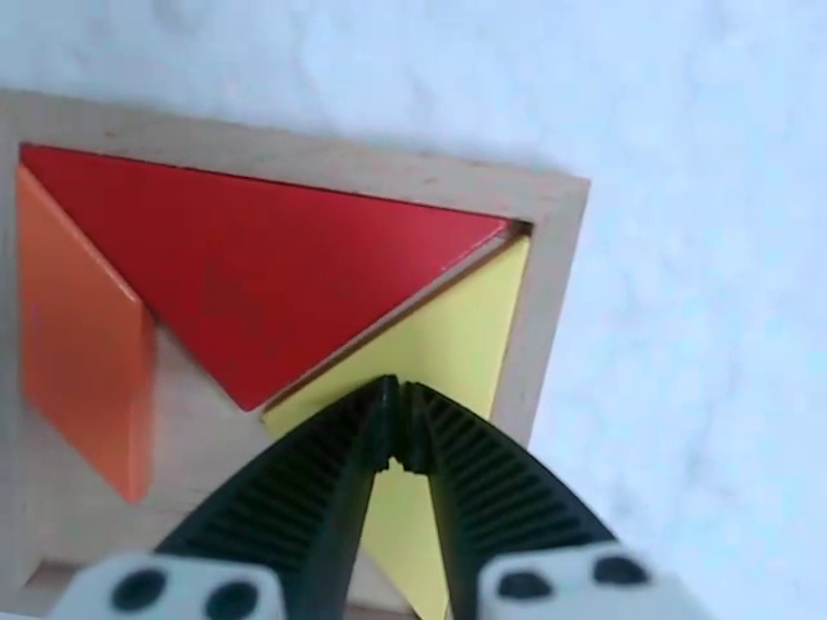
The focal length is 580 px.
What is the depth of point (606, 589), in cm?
7.1
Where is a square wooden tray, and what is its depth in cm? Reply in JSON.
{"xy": [556, 257], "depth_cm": 11.3}
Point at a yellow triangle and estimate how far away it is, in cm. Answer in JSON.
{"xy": [452, 336], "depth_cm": 11.7}
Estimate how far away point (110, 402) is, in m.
0.121
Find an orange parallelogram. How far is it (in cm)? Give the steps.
Position in the image: (78, 336)
Endpoints: (21, 334), (153, 331)
Apparent span = √((153 − 21)² + (334 − 331)²) = 132 px
Actual span ≈ 2.6 cm
Distance from the camera = focal length × actual span ÷ apparent span = 580 × 2.6 ÷ 132 = 11.4 cm
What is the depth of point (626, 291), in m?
0.123
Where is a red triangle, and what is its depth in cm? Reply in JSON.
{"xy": [259, 271], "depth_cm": 11.3}
